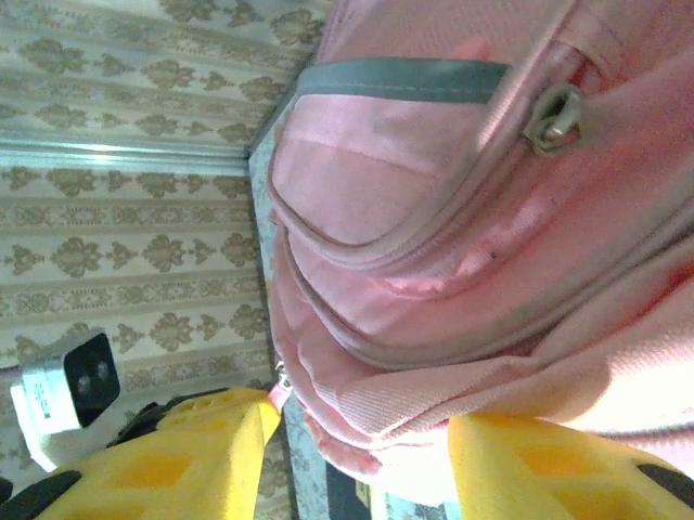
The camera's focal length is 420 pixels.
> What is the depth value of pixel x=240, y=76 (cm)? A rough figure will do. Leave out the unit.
62
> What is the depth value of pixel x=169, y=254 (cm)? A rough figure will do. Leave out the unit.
76
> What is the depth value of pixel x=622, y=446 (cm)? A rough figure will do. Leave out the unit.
7
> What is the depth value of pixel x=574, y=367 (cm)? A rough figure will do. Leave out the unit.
8
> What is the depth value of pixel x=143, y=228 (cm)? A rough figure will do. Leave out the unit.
75
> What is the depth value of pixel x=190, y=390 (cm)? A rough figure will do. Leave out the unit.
73
